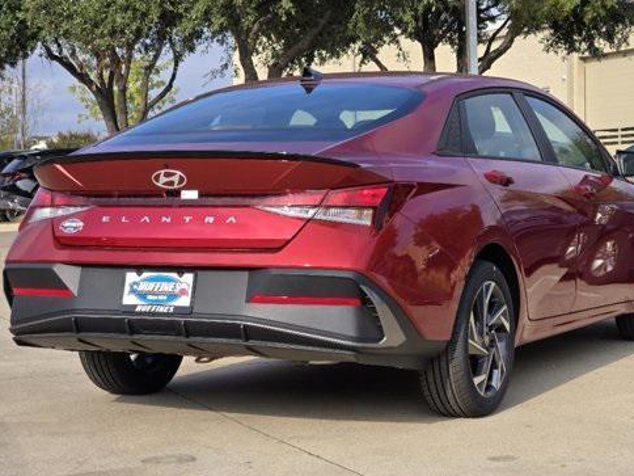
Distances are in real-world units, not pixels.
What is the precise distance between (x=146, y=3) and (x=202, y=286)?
2020 cm

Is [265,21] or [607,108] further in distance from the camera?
[607,108]

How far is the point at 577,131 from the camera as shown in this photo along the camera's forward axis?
783 centimetres

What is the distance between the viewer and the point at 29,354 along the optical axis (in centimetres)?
862

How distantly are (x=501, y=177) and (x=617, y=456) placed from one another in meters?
1.64

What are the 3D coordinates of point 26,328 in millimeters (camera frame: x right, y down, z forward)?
(-1301, 405, 6014)

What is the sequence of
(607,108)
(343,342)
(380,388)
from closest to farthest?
(343,342) < (380,388) < (607,108)

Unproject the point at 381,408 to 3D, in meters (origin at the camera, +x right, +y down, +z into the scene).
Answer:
(0.31, 0.82, 6.44)

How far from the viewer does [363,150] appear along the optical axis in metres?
5.66

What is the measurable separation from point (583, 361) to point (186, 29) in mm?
18148

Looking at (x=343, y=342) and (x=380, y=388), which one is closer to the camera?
(x=343, y=342)

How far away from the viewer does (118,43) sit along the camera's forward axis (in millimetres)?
28703

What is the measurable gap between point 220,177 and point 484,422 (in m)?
1.66

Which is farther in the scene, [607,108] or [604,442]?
[607,108]

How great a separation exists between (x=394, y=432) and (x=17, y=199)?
74.5 feet

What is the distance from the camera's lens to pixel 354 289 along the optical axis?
5387 millimetres

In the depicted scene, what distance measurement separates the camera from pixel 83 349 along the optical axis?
605 centimetres

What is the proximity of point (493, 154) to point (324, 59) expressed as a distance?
87.9 feet

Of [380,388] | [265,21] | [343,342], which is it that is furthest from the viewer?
[265,21]

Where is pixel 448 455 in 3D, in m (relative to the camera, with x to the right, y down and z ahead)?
(0.53, 0.88, 5.37)

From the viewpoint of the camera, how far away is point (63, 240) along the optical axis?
5.91 metres

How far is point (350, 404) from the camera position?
656 cm

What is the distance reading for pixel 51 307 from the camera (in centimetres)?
590
